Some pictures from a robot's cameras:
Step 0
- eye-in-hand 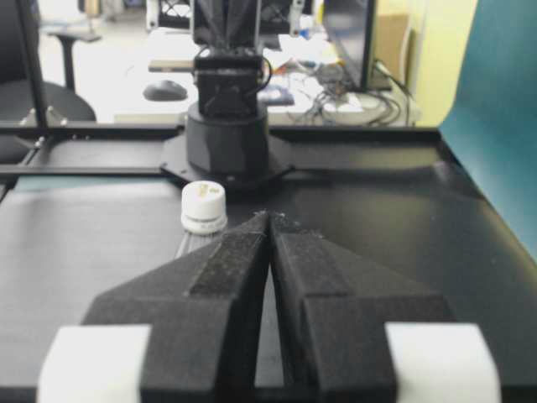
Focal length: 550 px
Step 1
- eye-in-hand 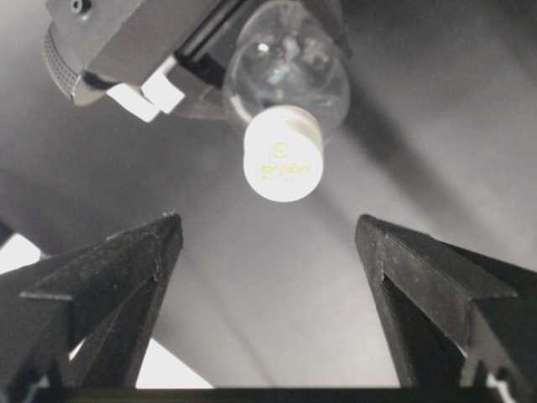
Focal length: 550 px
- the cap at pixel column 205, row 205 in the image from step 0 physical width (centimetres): 3
